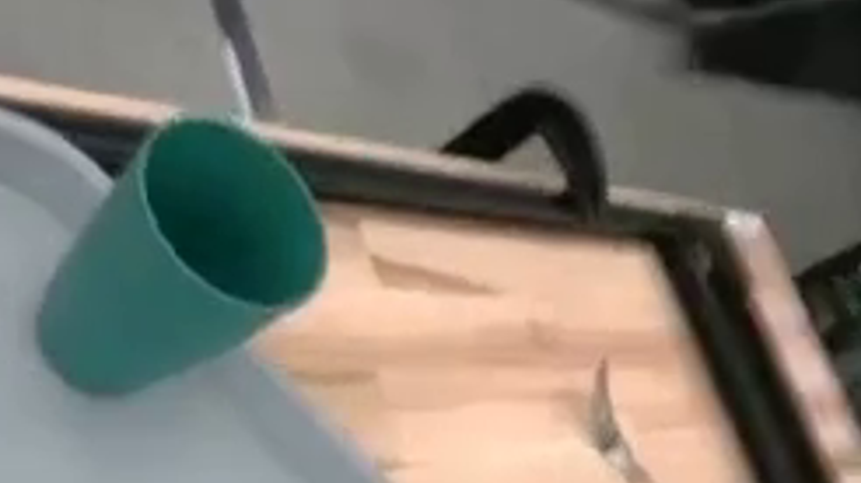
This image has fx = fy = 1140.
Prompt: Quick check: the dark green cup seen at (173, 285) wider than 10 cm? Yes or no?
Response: no

